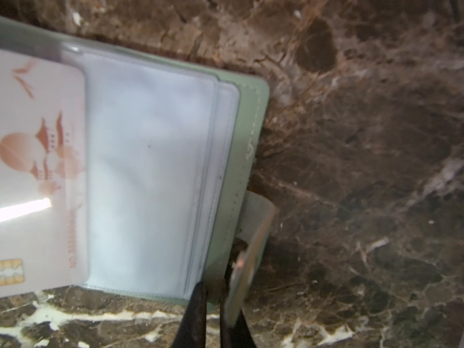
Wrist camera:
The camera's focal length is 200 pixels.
### which way from the jaws is the card holder at (248,120) in the image, right or left?
Right.

### Horizontal direction for moving the pale credit card to the card holder at (248,120)? (left/right)
Right.

